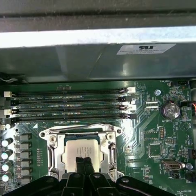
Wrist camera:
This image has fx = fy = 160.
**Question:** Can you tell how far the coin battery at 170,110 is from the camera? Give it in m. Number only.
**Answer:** 0.198

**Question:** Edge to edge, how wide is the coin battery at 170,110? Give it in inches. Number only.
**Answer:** 0.9

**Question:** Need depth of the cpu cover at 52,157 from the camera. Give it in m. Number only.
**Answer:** 0.193

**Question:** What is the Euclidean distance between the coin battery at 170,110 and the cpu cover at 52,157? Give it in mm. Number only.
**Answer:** 155

